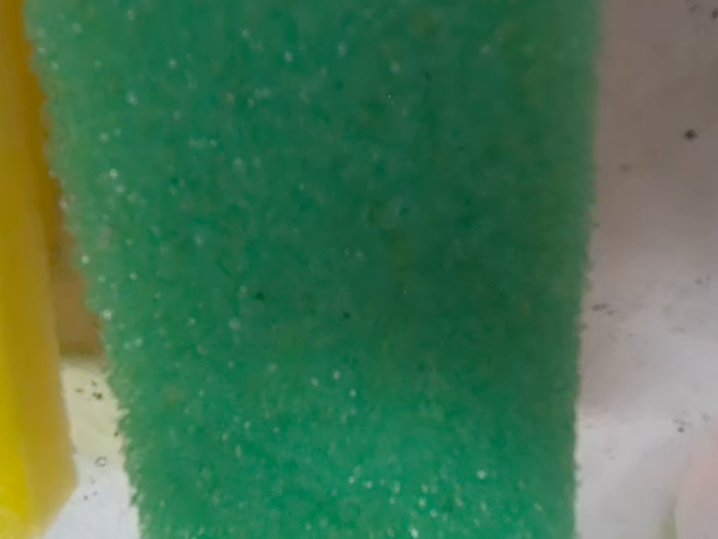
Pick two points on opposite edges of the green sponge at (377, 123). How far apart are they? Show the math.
Physical size ~ 6.6 cm
Edges: (51, 123), (593, 123)
Size in the image = 593 - 51 = 542 px
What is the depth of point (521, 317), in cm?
9.3
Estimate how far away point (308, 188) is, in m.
0.090
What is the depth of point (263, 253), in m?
0.095
